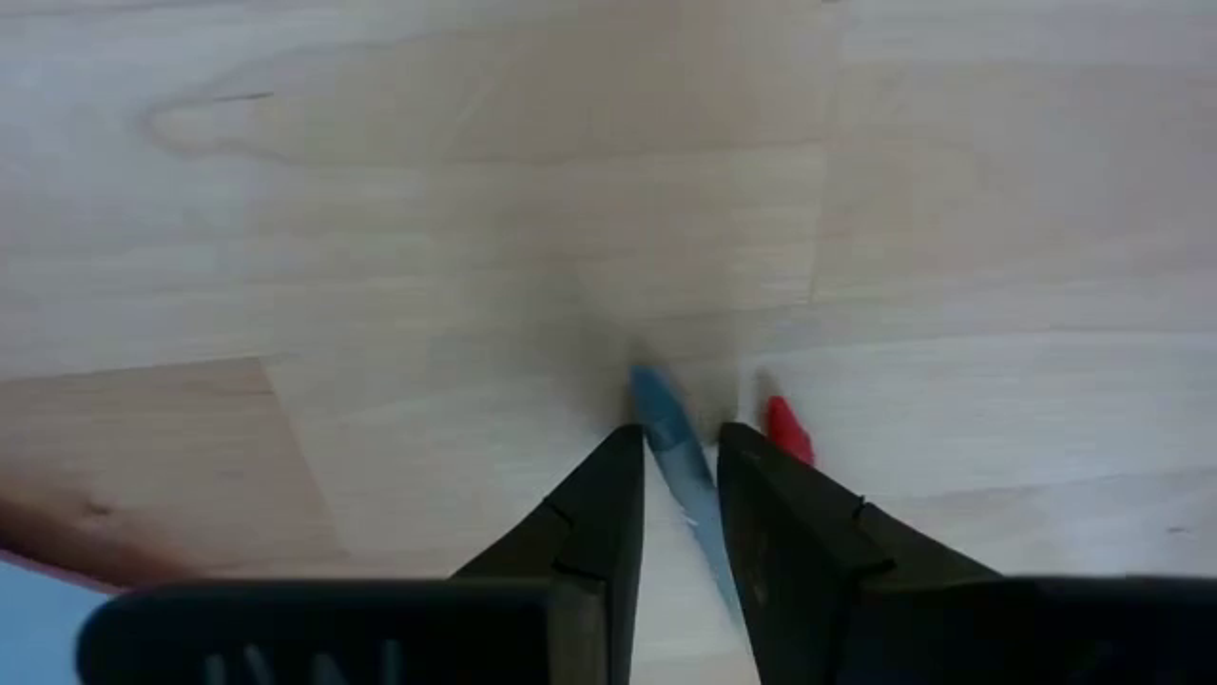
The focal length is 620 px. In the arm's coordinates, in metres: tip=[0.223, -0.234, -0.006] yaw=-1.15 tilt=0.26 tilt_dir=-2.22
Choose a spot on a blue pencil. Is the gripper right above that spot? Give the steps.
Blue pencil: at (660, 404)
Where the gripper would land: (669, 450)
Error right in the picture ~ -0.001 m
Error up in the picture ~ 0.009 m
Picture right, in the arm's axes = (cos(yaw), sin(yaw)) = (cos(-1.15), sin(-1.15)) = (0.408, -0.913)
Picture up, in the arm's axes = (-sin(yaw), cos(yaw)) = (0.913, 0.408)
Move = error right * picture right + error up * picture up = -0.001 * (0.408, -0.913) + 0.009 * (0.913, 0.408) = (0.008, 0.005) m
Target = tip + move = (0.223, -0.234) + (0.008, 0.005) = (0.231, -0.229) m
Length of the move = sqrt(0.008**2 + 0.005**2) = 0.009 m
Lined up (within 0.02 m)? 0.009 < 0.02, so yes
